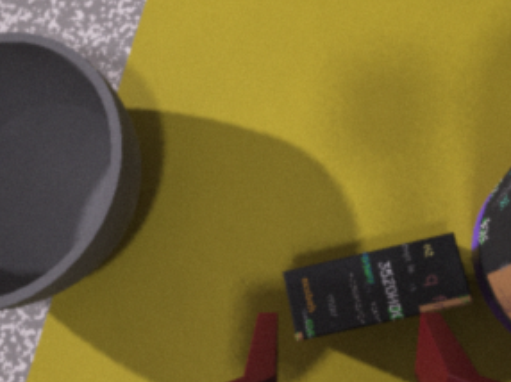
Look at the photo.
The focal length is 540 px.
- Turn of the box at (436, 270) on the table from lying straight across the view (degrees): 11°
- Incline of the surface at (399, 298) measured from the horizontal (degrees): 0°
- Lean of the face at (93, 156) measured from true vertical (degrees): 90°
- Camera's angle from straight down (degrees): 19°
